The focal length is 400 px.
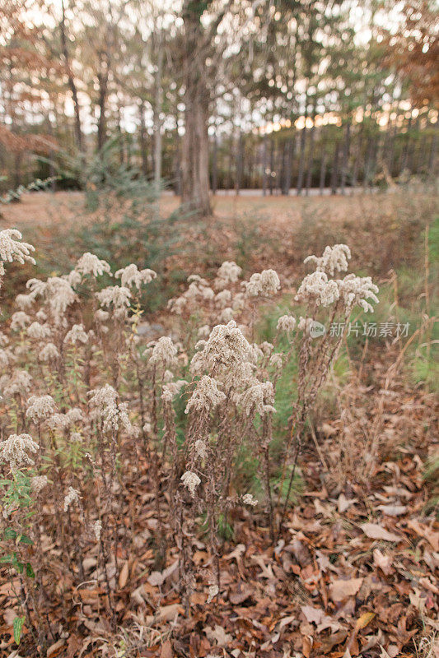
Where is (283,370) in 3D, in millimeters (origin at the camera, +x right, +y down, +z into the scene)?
(421, 273, 2625)

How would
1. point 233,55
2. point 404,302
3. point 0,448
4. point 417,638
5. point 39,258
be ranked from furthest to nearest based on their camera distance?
1. point 233,55
2. point 39,258
3. point 404,302
4. point 417,638
5. point 0,448

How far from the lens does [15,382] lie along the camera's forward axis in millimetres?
1888

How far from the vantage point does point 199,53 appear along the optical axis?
30.2 feet

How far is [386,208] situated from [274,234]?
243 centimetres

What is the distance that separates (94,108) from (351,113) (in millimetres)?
13677

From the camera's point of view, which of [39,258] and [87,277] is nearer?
[87,277]

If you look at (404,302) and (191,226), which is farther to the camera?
(191,226)

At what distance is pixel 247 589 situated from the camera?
6.95 feet

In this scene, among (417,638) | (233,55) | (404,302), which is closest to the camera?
(417,638)

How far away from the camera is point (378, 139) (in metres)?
27.4

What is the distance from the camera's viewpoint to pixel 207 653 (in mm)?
1826

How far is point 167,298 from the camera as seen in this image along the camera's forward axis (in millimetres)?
6277

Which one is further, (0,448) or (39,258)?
(39,258)

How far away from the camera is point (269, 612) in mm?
2006

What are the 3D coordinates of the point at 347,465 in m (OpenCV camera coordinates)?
(0.87, 0.94, 2.74)

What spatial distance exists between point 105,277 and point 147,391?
3.45m

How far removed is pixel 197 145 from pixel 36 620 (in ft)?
34.9

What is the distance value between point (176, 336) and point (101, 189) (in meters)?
3.05

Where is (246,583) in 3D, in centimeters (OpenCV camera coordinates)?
(15, 137, 215)

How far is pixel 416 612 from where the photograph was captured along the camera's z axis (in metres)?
1.92

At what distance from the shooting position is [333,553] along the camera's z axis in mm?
2295

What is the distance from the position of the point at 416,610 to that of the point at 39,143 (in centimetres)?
946
